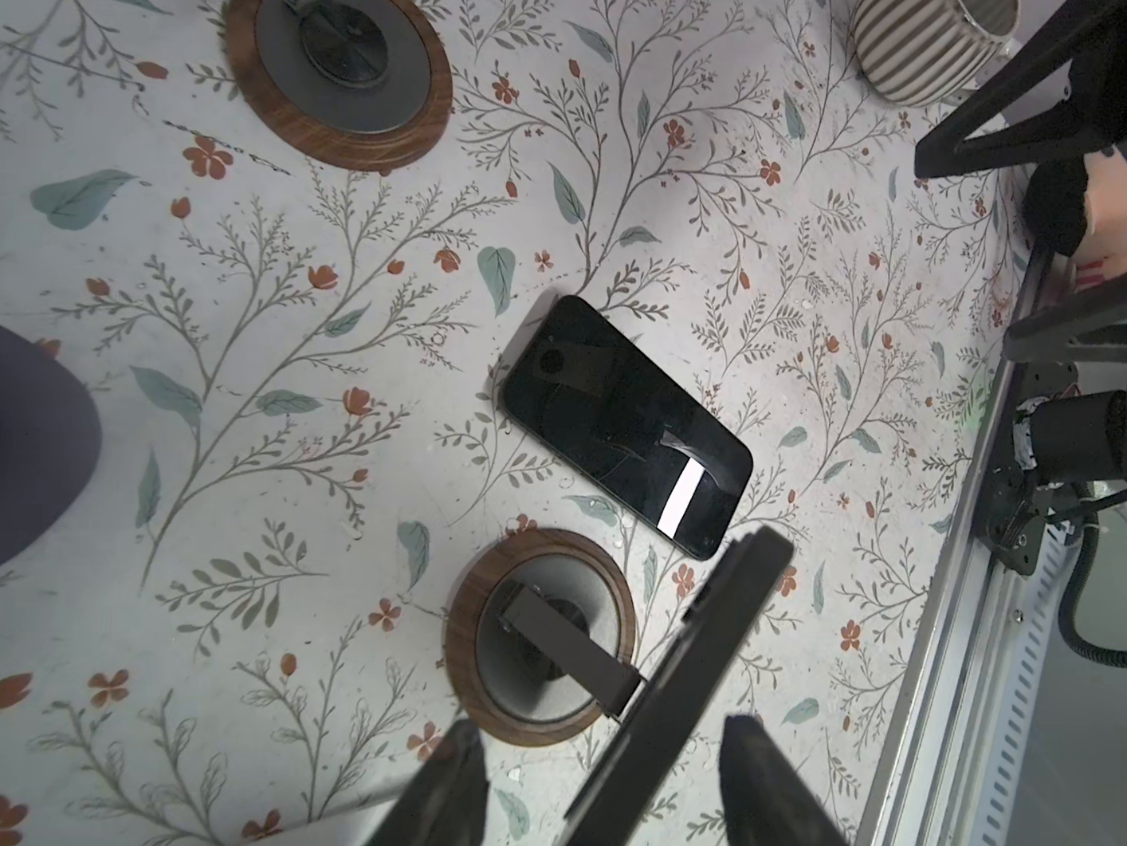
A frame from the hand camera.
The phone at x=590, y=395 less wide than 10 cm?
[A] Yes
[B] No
[A] Yes

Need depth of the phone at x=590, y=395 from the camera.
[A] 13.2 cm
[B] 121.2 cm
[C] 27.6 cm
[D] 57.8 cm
[C] 27.6 cm

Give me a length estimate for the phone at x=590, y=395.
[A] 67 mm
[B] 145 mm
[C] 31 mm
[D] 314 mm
[B] 145 mm

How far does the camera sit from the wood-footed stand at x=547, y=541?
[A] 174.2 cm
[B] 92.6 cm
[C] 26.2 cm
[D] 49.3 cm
[C] 26.2 cm

